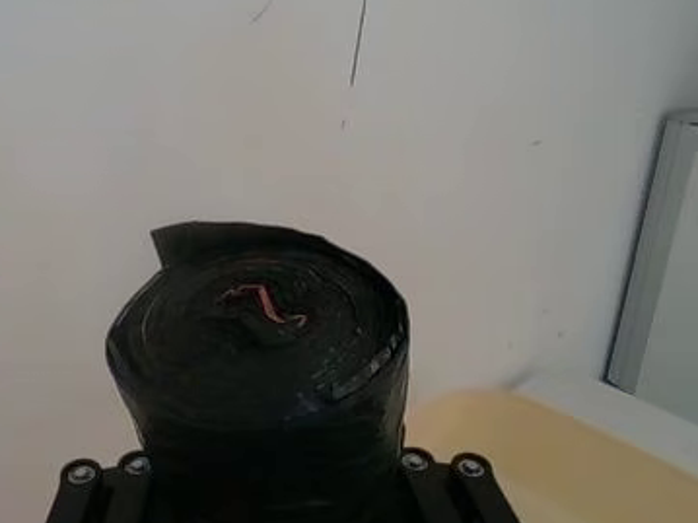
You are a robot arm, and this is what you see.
Input: I want to know how far point (418, 57) is from the camera. Measure in meters.
Output: 0.490 m, roughly.
Input: So how far away from us is point (280, 55) in this picture (meters)?
Output: Roughly 0.408 m.
Input: Compute the depth of point (539, 224) in camera coordinates. Measure in meters.
Output: It's 0.677 m away.
Input: Is distance camera to point (588, 88) smaller than 0.4 m? True or false?
Output: false
